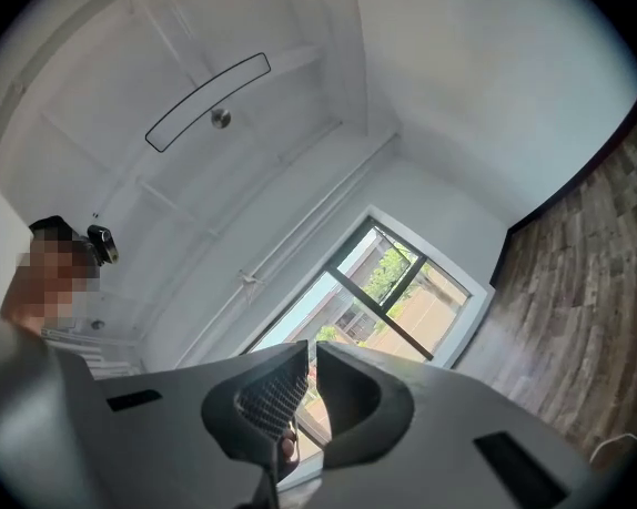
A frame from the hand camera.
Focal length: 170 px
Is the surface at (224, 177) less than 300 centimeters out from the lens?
Yes.
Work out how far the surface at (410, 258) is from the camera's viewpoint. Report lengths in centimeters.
208 centimeters.
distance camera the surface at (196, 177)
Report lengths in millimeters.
1483 millimeters.
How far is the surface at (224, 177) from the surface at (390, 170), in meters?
2.05 meters.
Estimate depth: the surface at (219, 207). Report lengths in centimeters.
186 centimeters.
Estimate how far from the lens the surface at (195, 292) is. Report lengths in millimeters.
1713 millimeters.
